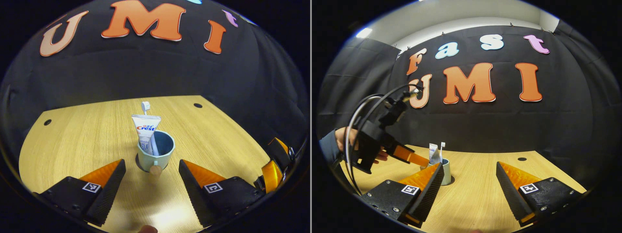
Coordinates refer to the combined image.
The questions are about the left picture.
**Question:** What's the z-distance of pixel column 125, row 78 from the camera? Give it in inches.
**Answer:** About 16.3 inches from the camera.

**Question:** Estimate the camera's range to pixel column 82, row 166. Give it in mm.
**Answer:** About 217 millimeters from the camera.

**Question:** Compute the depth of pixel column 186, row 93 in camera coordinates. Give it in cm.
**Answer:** I'd estimate 57.5 centimeters.

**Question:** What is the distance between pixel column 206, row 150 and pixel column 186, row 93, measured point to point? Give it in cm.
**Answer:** The distance is about 38.4 centimeters.

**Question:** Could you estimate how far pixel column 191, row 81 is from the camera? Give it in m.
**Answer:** Approximately 0.529 meters.

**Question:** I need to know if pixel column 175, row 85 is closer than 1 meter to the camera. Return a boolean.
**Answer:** true

